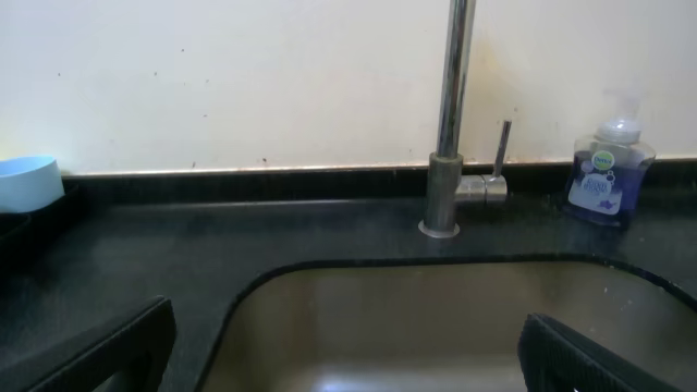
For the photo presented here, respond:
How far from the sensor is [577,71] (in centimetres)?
39.6

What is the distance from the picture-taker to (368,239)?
370 millimetres

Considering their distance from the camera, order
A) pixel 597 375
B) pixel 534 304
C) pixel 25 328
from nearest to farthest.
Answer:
pixel 597 375 → pixel 25 328 → pixel 534 304

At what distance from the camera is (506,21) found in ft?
1.229

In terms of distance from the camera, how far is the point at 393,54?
0.383 m

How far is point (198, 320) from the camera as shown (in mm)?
286

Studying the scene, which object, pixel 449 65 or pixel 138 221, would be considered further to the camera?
pixel 138 221

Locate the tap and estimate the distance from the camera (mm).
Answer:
(449,120), 335 mm

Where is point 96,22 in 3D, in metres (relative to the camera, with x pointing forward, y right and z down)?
(0.369, -0.265, -0.186)

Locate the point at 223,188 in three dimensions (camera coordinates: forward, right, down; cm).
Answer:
(43.2, -15.2, -1.3)

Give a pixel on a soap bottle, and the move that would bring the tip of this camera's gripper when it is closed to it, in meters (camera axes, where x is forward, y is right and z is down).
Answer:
[608, 173], offset (0.264, 0.266, -0.056)

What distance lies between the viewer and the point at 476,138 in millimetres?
430

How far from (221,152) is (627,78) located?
47.8cm

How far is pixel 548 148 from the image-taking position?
0.434m

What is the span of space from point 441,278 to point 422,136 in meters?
0.168

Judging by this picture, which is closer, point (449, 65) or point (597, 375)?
point (597, 375)

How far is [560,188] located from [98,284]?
0.512 meters

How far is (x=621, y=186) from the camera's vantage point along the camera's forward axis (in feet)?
1.178

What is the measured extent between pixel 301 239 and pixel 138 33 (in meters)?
0.278
